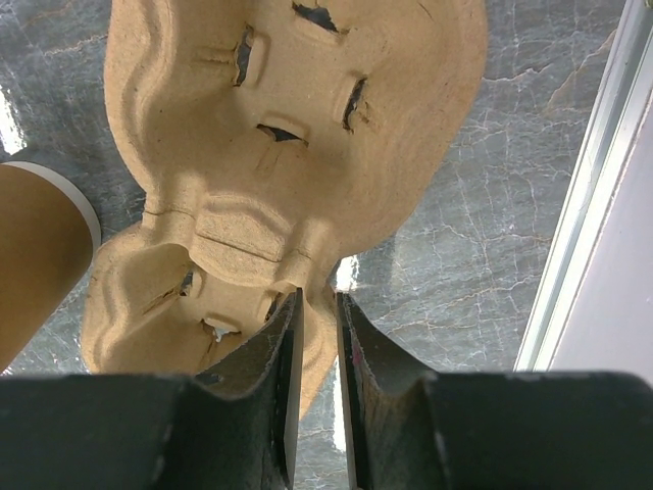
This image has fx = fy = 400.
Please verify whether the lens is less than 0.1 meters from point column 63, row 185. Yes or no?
No.

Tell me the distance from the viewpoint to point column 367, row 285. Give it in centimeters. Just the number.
20.5

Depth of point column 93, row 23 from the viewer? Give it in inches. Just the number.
6.1

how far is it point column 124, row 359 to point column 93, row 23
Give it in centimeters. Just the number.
14.3

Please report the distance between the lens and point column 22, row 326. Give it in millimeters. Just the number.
143

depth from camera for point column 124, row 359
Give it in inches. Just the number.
7.2

